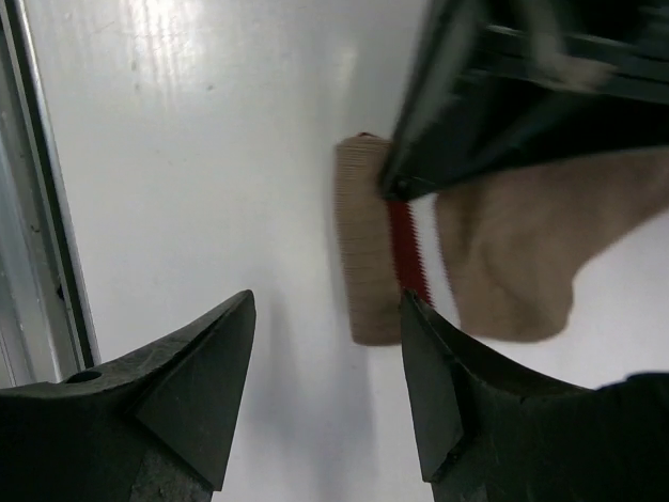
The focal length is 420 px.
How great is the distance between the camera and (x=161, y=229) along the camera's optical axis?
0.571 ft

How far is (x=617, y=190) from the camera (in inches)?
7.44

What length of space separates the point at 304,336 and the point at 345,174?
0.247 ft

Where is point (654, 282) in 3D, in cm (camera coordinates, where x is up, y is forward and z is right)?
(-1.6, 20.6, 16.0)

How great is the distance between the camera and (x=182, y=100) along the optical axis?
0.537ft

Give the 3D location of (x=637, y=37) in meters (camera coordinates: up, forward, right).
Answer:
(0.039, 0.076, 0.056)

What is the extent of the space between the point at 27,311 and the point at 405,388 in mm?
170

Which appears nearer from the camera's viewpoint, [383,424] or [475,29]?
[475,29]

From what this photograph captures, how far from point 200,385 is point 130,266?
10.1 centimetres

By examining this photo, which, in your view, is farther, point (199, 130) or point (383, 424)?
point (383, 424)

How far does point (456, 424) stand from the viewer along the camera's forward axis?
0.07 m

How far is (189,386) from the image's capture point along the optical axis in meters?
0.09

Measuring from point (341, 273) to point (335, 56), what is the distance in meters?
0.09

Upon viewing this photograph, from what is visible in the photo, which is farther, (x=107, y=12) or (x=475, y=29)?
(x=107, y=12)

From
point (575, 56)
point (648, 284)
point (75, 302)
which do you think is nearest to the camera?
point (575, 56)

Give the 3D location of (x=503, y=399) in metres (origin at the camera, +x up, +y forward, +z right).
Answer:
(-0.020, 0.056, 0.023)

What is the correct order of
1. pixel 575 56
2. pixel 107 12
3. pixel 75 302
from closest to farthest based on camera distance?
1. pixel 575 56
2. pixel 107 12
3. pixel 75 302

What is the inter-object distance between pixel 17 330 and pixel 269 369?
0.348 ft

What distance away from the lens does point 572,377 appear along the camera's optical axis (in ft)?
0.70

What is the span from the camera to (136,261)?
6.92 inches

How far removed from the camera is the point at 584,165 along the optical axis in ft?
0.60

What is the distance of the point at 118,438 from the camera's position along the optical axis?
0.06 meters

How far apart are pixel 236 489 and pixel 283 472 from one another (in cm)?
2.5
